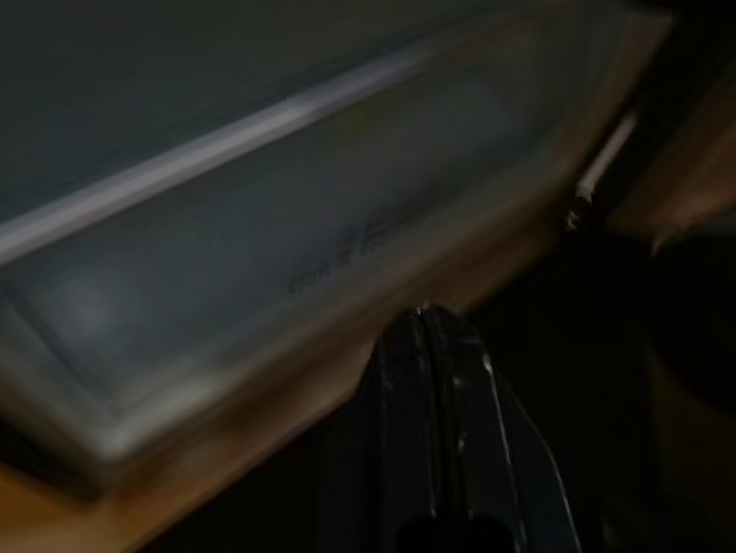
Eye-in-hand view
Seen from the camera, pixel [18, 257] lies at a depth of 22 cm.
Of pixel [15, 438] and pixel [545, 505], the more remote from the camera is pixel [15, 438].
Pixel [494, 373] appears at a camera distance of 9 cm.
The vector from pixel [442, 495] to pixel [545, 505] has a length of 1 cm.
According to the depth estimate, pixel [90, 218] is 23 cm from the camera.
